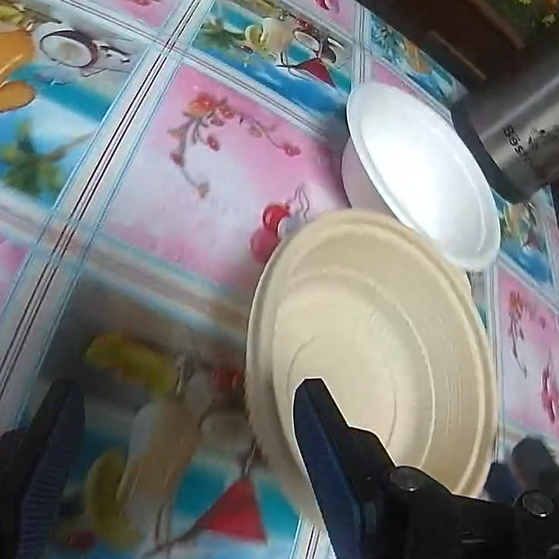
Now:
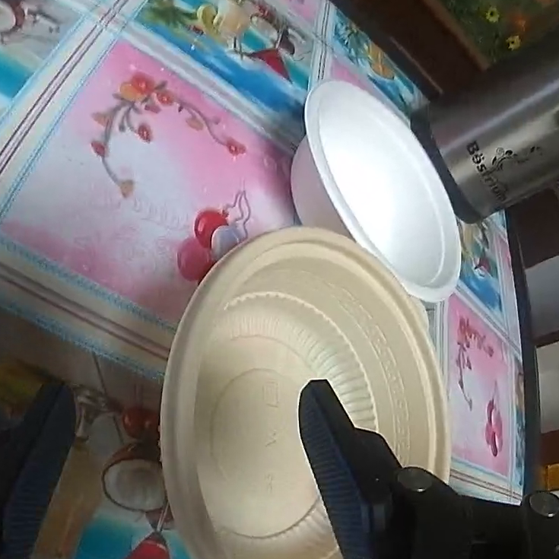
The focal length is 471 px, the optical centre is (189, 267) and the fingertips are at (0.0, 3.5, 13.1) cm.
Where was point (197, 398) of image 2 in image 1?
[274, 360]
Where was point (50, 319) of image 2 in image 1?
[150, 298]
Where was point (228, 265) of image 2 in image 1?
[289, 247]
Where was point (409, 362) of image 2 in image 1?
[457, 327]
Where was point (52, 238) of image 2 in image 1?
[146, 233]
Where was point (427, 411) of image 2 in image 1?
[476, 374]
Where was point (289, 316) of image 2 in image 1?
[348, 288]
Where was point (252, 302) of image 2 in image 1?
[315, 277]
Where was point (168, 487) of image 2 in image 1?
[255, 434]
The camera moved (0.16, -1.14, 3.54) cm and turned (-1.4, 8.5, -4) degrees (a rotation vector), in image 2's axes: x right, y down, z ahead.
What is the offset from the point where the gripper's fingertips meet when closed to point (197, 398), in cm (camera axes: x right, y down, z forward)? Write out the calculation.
Match in image 1: (274, 360)
Lens distortion: small
Without the rotation = (274, 360) rotated by (1.4, -8.5, 4) degrees = (197, 350)
Parallax in y = 350 − 398 = -48 px
Pixels from centre = 350 − 267 = 83 px
Depth = (focal length × move down − pixels from centre × move ahead) ÷ parallax = (471 × (-1.14) − 83 × 3.54) ÷ (-48) = (-536.94 − 293.82) ÷ (-48) = -830.76 ÷ (-48) = 17.3 cm
Right of the camera = (x − centre x) × depth ÷ focal length = (197 − 189) × 17.3 ÷ 471 = 0.3 cm
Down from the camera = (y − centre y) × depth ÷ focal length = (398 − 267) × 17.3 ÷ 471 = 4.8 cm
Offset = (right, down, depth) − fingertips = (0.3, 4.8, 17.3) − (0.0, 3.5, 13.1) = (0.3, 1.3, 4.2) cm
Between the fingers? no
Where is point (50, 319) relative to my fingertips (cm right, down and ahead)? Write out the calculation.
Match in image 1: (150, 298)
Lens distortion: small
Without the rotation = (150, 298) rotated by (1.4, -8.5, 4) degrees = (77, 282)
Parallax in y = 282 − 319 = -37 px
Pixels from centre = 282 − 267 = 15 px
Depth = (focal length × move down − pixels from centre × move ahead) ÷ parallax = (471 × (-1.14) − 15 × 3.54) ÷ (-37) = (-536.94 − 53.1) ÷ (-37) = -590.04 ÷ (-37) = 15.9 cm
Right of the camera ≈ -4.9 cm
Down from the camera ≈ 1.8 cm
Offset = (right, down, depth) − fingertips = (-4.9, 1.8, 15.9) − (0.0, 3.5, 13.1) = (-4.9, -1.7, 2.8) cm
Between the fingers? no
